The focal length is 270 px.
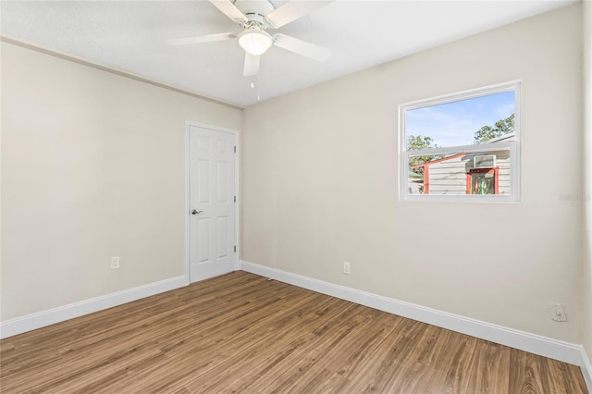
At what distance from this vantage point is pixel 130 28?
2203mm

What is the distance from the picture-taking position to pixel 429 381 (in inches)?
71.2

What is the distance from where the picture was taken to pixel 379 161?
2.87 m

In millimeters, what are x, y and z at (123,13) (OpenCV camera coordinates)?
(-1280, -1363, 2018)

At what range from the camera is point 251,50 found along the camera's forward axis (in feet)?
6.52

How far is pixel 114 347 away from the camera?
7.22 feet

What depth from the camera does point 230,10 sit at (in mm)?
1654

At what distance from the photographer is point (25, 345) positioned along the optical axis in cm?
222

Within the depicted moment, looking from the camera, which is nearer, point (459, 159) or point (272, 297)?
point (459, 159)

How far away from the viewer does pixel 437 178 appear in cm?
259

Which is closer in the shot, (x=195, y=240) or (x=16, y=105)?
(x=16, y=105)

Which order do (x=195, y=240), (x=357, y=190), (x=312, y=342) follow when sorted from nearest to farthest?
(x=312, y=342) → (x=357, y=190) → (x=195, y=240)

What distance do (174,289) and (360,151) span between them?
287cm

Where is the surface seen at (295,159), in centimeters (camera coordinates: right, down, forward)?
(-1, -50, 366)

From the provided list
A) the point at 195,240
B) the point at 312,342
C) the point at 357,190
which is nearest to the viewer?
the point at 312,342

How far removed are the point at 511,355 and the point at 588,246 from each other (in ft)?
3.16

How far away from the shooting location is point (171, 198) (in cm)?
350

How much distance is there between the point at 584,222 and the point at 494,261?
620mm

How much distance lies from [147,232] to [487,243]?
3.54m

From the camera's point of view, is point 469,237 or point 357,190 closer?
point 469,237

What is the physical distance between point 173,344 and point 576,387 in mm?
2846

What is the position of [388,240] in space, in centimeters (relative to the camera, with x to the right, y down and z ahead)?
(96, 45, 282)

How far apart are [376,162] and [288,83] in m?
1.48
